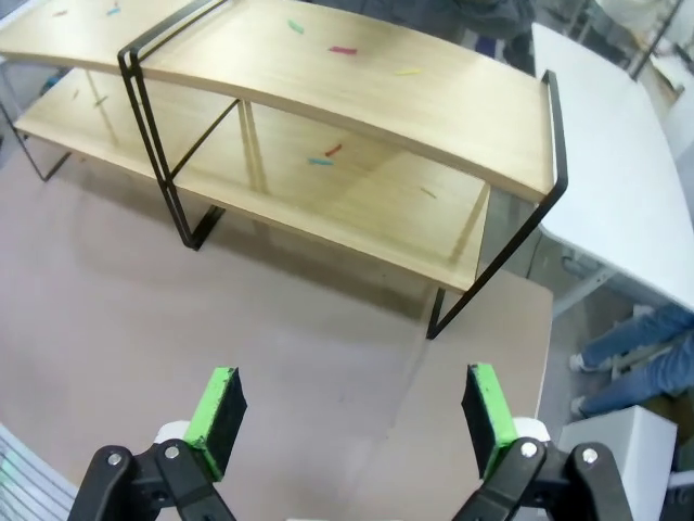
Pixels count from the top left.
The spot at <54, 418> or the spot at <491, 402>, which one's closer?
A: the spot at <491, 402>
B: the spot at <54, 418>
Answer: A
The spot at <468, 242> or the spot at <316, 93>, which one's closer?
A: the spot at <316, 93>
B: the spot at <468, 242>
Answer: A
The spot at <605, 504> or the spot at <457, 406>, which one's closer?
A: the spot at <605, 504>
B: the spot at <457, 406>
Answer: A
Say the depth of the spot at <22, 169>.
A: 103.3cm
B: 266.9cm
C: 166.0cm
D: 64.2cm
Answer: D
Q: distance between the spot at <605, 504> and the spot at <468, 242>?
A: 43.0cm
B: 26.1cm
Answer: A
